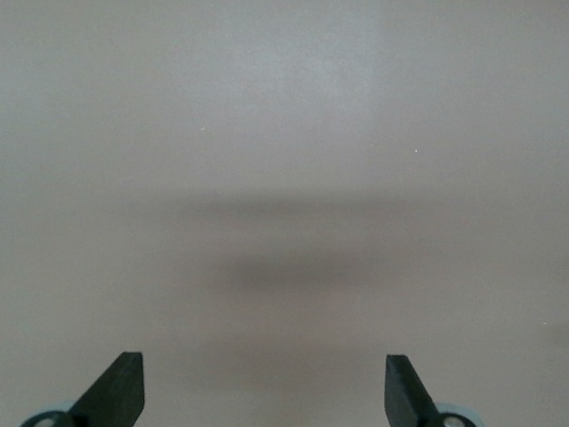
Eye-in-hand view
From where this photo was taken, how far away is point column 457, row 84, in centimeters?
I'd say 50.4 centimeters.
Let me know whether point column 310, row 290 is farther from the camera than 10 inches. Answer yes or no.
Yes
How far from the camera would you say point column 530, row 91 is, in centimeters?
50.3 centimeters, roughly.
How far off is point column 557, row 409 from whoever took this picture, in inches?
Somewhere near 23.3 inches.
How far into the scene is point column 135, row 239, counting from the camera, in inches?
Roughly 22.0 inches.
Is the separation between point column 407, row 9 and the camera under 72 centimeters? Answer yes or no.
Yes
